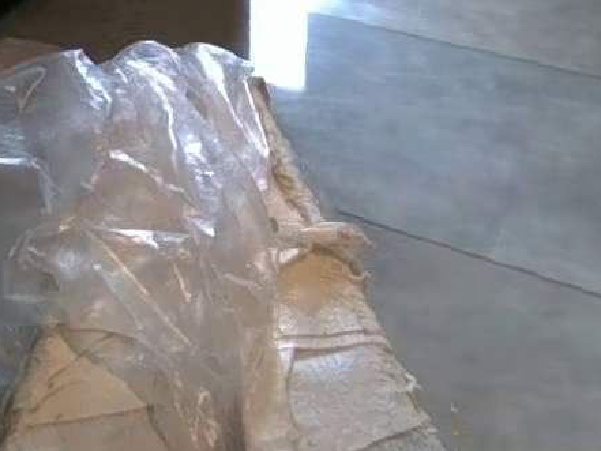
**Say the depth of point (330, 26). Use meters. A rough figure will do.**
1.30 m.

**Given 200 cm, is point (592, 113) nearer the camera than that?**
Yes.

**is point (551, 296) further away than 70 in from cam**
No.

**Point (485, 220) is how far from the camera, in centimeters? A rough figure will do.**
105 cm.

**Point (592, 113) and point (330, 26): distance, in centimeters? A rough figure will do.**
36 cm.

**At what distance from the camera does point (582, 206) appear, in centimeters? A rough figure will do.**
107 cm.

